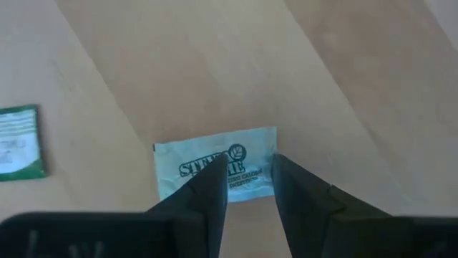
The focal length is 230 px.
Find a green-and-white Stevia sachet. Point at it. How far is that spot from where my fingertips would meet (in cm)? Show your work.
Where the fingertips would meet: at (251, 168), depth ≈ 10.9 cm
Green-and-white Stevia sachet: at (21, 163), depth ≈ 11.7 cm
Forward = object depth − fingertip depth = 11.7 − 10.9 = 0.8 cm
Right of the fingertips ≈ -11.6 cm
Down from the fingertips ≈ -0.1 cm
Straight-line distance = √(forward² + right² + down²) = √(0.8² + (-11.6)² + (-0.1)²) = 11.6 cm
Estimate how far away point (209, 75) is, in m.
0.104
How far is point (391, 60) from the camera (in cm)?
9.6
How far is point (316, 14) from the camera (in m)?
0.098
